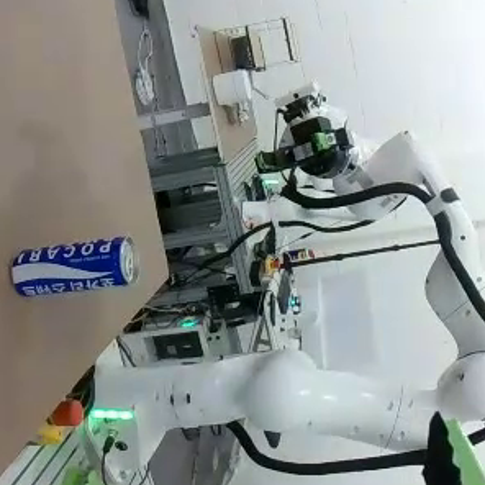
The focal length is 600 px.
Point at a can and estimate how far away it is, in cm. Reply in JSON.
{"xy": [89, 266], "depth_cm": 59.3}
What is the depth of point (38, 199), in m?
0.686
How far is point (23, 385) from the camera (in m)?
0.615
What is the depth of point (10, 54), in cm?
63.3
